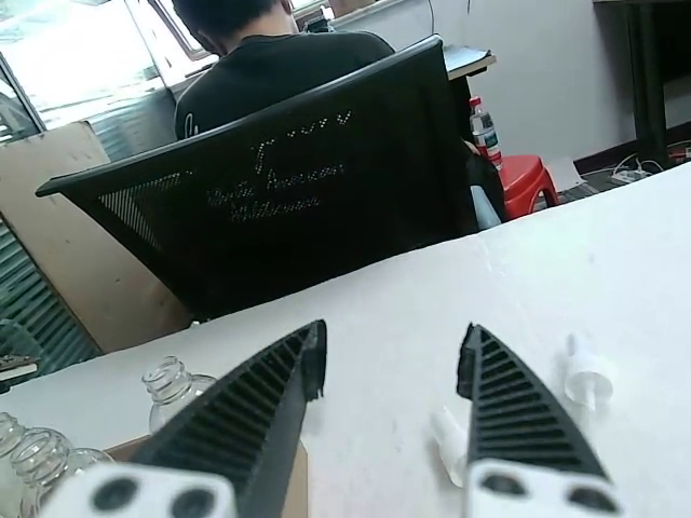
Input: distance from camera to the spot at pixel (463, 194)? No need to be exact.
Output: roughly 651 millimeters
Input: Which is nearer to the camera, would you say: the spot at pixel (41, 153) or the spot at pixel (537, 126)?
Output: the spot at pixel (41, 153)
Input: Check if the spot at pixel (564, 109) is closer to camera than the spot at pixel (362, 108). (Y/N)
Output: N
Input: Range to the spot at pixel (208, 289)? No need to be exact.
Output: roughly 689 millimeters
